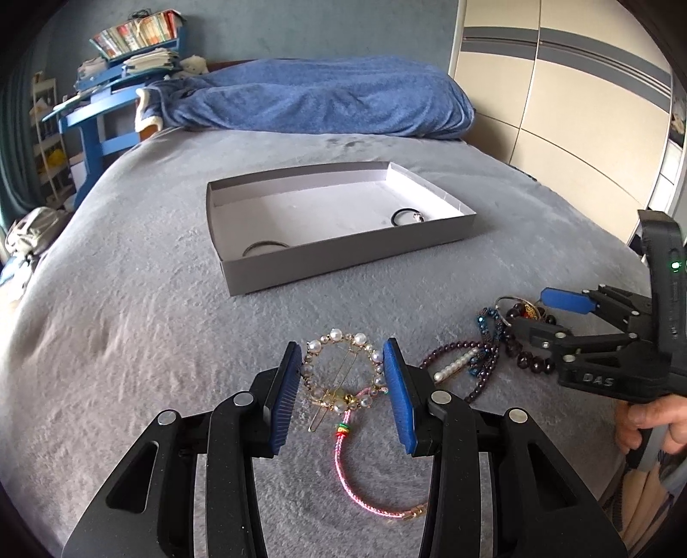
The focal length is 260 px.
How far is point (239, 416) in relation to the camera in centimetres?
6.5

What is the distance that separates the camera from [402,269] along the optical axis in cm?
25.2

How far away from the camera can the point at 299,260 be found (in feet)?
0.681

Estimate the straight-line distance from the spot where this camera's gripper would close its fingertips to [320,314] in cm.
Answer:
7.2

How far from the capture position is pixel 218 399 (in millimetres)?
137

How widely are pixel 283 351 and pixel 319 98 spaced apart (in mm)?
977

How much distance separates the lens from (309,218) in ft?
1.007

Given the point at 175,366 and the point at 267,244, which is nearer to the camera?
the point at 175,366

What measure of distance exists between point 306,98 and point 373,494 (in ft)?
3.497

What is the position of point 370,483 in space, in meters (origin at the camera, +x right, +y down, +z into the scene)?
(0.014, 0.106, 0.110)

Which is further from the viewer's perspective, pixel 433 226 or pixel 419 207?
pixel 419 207

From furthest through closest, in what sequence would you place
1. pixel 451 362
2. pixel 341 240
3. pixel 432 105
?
1. pixel 432 105
2. pixel 341 240
3. pixel 451 362

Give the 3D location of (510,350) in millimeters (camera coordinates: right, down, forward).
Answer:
(136, 55, 180)

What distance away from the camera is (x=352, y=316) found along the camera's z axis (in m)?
0.201

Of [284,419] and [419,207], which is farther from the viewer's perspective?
[419,207]

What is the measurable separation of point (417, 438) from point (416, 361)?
0.116 meters

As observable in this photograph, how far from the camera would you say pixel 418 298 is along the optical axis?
223mm

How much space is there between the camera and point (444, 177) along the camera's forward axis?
0.521m

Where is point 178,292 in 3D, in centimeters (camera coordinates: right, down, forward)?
(-14.5, 0.8, 19.9)

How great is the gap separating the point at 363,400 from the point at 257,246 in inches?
7.18

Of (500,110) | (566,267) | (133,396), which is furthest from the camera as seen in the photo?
(500,110)

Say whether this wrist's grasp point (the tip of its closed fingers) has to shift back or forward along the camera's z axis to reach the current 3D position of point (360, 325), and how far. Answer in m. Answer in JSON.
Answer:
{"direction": "forward", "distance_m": 0.064}

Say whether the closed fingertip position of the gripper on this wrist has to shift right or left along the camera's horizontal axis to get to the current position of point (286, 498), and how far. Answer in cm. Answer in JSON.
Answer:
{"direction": "left", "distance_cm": 2.9}

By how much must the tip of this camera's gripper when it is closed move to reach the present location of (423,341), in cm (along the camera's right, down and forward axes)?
(6.0, 0.8, 5.7)

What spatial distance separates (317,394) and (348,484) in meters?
0.054

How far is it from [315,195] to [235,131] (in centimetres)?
65.7

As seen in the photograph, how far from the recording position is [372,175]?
40.7 cm
